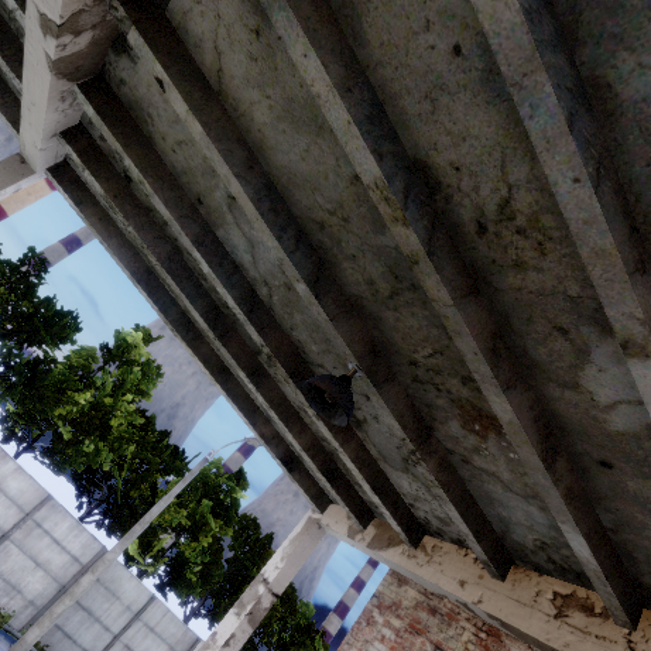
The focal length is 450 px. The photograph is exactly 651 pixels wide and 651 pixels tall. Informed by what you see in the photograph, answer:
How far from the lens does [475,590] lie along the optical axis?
17.6ft

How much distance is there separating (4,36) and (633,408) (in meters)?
6.65

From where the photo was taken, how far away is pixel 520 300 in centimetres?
309

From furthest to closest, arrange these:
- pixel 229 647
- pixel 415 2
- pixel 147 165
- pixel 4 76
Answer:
pixel 229 647 → pixel 4 76 → pixel 147 165 → pixel 415 2

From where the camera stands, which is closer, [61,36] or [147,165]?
[61,36]

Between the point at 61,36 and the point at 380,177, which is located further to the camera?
the point at 61,36

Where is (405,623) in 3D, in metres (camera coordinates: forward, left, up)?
(6.28, -1.09, -4.08)

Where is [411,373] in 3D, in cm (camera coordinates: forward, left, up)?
(430, -80, -45)

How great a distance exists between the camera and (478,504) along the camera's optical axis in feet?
16.6

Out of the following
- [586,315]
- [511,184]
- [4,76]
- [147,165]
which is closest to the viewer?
[511,184]

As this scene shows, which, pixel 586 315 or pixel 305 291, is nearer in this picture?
pixel 586 315

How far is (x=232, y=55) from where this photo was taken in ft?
10.5

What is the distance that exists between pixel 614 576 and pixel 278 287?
4042 millimetres

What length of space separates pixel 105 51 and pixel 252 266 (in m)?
2.28

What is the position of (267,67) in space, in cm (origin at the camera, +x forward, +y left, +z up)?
(308, 40, 178)

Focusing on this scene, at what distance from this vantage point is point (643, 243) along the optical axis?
2.42 meters

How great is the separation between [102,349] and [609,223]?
22.4 metres

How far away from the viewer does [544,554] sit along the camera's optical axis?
194 inches

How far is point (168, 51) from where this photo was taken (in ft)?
10.8

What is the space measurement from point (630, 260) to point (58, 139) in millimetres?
5485

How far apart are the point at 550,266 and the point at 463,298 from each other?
552mm

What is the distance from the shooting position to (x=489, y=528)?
16.9 ft

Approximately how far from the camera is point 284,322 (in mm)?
5081
